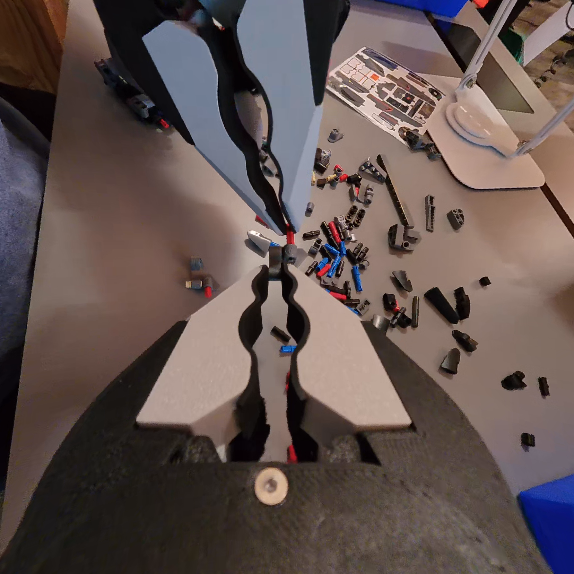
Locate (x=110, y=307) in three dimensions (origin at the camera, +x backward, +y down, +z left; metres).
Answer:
(-0.191, 0.015, 0.126)

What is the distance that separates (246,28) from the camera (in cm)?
10.2

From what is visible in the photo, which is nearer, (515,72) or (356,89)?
(356,89)

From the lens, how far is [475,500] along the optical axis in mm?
52

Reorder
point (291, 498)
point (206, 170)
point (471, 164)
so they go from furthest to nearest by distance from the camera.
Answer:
point (471, 164)
point (206, 170)
point (291, 498)

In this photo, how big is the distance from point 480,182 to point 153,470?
1.481 ft

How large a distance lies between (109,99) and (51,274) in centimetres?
19.1

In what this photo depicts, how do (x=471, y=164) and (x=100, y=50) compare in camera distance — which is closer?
(x=100, y=50)

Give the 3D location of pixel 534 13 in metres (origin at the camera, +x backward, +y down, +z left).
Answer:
(-2.899, -2.647, -2.390)

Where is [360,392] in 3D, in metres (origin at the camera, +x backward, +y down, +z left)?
(-0.071, 0.027, -0.018)

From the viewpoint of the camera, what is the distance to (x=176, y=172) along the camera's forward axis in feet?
0.837

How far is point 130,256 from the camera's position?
211 millimetres

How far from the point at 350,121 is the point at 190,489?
1.331ft

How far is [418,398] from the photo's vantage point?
0.231 feet

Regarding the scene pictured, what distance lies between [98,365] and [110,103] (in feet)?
0.828

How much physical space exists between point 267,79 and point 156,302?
15.8cm

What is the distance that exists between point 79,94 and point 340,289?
308 mm

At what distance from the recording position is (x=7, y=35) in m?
0.566

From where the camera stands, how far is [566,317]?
0.314 m

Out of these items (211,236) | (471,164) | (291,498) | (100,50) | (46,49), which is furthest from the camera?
(46,49)

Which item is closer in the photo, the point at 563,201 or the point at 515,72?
the point at 563,201

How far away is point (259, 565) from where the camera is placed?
4.0cm

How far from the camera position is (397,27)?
20.05 inches
